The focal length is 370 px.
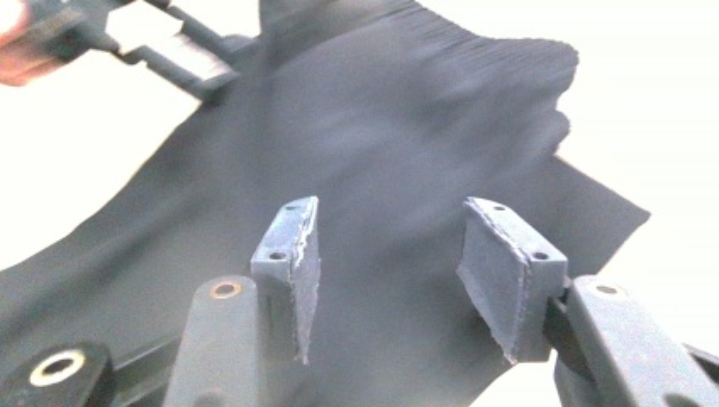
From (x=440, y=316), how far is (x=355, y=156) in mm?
107

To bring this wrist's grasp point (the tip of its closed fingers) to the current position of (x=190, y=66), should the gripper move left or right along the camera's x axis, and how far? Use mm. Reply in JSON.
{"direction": "left", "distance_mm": 90}

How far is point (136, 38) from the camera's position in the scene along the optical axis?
0.525 feet

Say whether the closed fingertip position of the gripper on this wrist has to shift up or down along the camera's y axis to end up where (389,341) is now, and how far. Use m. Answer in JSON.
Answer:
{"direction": "down", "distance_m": 0.059}

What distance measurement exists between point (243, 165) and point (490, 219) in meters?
0.192

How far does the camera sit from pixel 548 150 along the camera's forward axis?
215 mm

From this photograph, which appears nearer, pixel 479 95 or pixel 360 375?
pixel 360 375

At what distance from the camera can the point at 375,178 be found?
22.1cm

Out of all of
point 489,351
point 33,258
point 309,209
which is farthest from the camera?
point 33,258

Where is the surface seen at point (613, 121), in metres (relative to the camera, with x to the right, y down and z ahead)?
(0.161, -0.052, 0.232)

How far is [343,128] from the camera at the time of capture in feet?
0.803

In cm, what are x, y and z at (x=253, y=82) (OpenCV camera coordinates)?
(-8.2, -9.4, 28.6)

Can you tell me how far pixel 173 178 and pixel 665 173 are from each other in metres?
0.304

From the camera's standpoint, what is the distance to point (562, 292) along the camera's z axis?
0.069 metres

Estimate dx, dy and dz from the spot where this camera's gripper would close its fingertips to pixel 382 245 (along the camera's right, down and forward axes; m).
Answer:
(0.004, 0.016, 0.086)

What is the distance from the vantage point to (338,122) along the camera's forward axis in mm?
248

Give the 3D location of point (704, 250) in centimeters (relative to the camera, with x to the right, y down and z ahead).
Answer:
(17.4, 2.4, 18.5)

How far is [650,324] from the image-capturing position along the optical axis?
0.183 ft

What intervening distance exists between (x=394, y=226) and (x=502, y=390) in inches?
3.64

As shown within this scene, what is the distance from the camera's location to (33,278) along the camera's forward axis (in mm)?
218

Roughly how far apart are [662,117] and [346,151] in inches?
7.85

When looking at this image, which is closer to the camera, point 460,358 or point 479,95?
point 460,358

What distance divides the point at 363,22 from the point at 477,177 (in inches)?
7.34

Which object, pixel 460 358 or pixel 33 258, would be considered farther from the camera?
pixel 33 258

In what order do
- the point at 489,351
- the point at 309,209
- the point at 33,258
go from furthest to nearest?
the point at 33,258 > the point at 489,351 > the point at 309,209

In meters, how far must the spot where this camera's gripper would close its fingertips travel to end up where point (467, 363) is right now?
0.091

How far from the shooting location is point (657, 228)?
19.3cm
